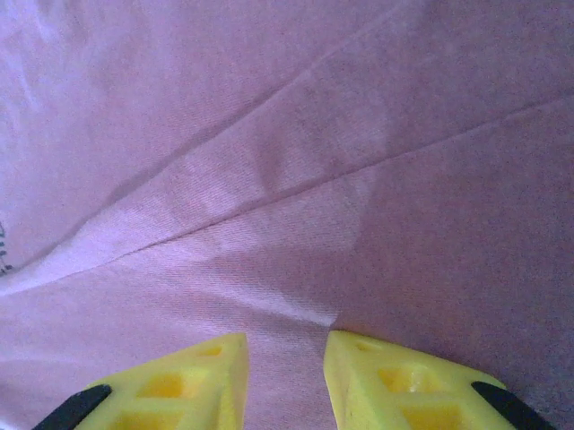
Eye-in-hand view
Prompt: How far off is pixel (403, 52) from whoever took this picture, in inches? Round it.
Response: ~3 inches

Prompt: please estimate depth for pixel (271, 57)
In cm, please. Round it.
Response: ~9 centimeters

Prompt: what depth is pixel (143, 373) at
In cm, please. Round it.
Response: ~7 centimeters

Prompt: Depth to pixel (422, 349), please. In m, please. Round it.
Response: ~0.08 meters

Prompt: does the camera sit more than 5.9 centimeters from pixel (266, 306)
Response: yes

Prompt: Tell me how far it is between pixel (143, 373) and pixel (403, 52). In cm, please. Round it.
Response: ~8 centimeters

